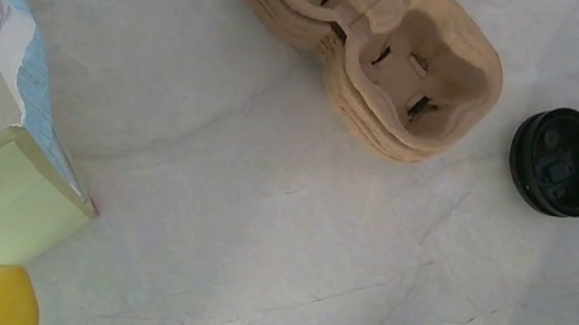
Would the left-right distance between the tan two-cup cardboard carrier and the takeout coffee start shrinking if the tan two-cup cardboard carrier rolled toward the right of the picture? Yes
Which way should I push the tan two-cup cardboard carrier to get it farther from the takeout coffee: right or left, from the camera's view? Left
